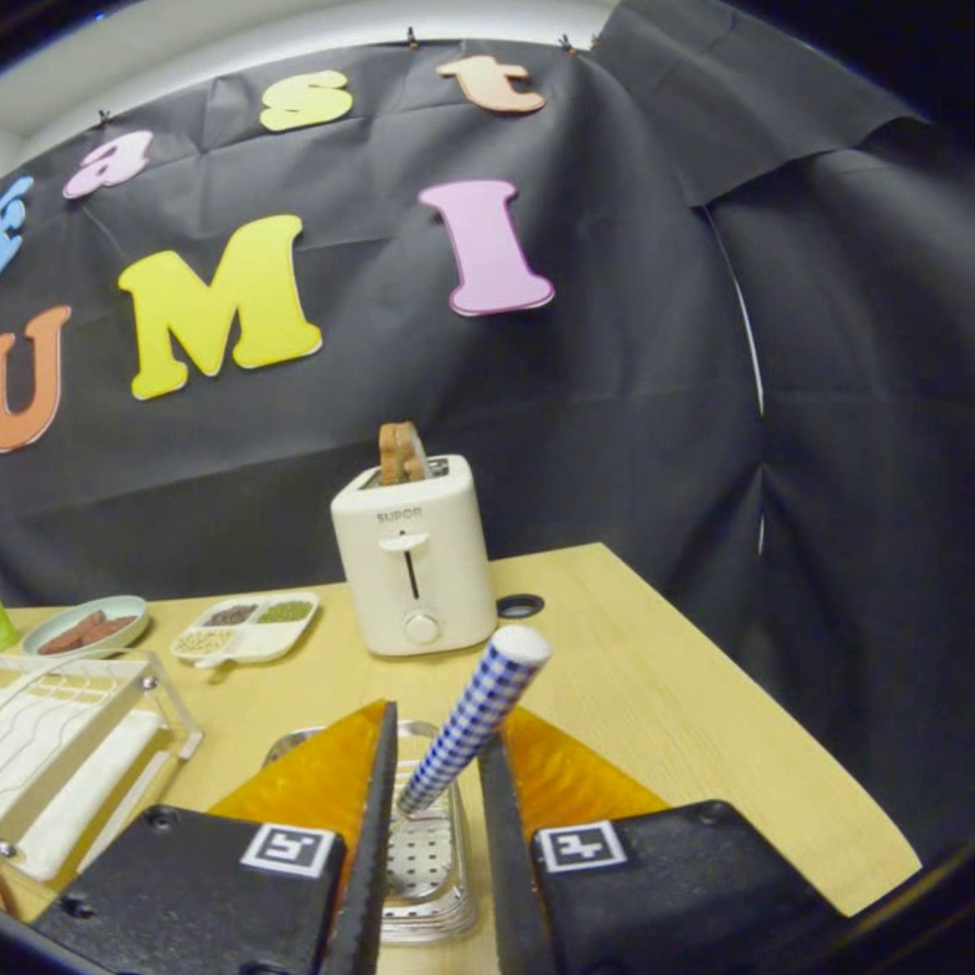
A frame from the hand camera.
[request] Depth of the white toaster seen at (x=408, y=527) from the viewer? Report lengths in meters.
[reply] It's roughly 0.372 meters from the lens.
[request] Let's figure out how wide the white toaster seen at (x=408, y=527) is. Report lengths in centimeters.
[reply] Close to 11.9 centimeters.
